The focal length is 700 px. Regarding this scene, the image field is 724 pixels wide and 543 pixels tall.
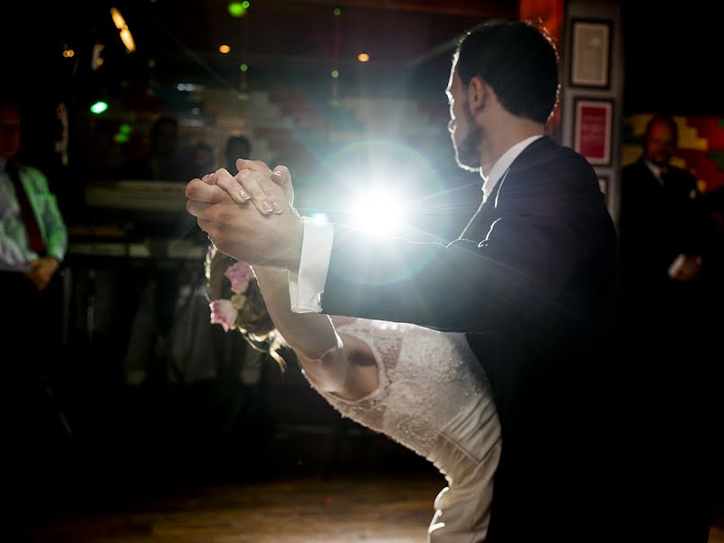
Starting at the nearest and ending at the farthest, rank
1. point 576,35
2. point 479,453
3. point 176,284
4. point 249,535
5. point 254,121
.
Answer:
point 479,453 → point 249,535 → point 576,35 → point 176,284 → point 254,121

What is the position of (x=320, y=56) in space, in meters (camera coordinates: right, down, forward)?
(-0.41, -2.14, 6.93)

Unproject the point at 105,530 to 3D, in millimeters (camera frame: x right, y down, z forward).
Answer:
(-995, 1005, 2697)

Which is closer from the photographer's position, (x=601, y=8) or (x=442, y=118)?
(x=601, y=8)

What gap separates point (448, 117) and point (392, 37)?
1033 millimetres

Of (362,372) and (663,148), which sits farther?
(663,148)

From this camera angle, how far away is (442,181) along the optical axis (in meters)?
6.48

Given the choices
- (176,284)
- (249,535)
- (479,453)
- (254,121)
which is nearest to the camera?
(479,453)

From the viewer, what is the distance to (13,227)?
3699 millimetres

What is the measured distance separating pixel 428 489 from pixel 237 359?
1825 millimetres

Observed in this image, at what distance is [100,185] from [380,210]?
2.05 meters

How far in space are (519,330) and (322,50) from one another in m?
6.24

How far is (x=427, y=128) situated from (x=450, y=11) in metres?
2.46

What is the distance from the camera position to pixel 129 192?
197 inches

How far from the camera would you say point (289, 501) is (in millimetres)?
3045

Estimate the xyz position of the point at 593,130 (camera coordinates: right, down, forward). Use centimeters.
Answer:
(127, -77, 381)

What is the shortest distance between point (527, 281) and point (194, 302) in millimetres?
4403

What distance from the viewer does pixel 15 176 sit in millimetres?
3830

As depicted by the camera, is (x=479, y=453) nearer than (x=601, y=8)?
Yes

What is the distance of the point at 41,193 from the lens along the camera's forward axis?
3986 mm

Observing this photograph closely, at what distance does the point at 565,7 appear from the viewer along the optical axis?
375 cm

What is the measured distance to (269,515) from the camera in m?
2.89

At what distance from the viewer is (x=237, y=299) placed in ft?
6.26
